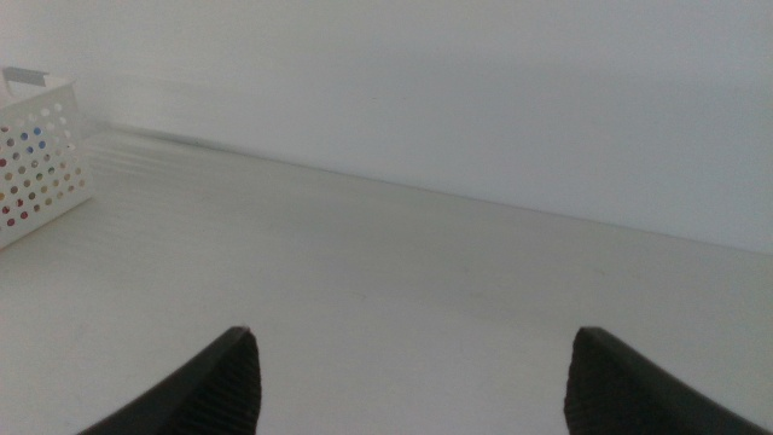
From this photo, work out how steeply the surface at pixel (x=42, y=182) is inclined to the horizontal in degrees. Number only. 84
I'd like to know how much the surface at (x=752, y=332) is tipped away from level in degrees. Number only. 0
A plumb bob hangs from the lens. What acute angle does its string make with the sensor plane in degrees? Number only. 33
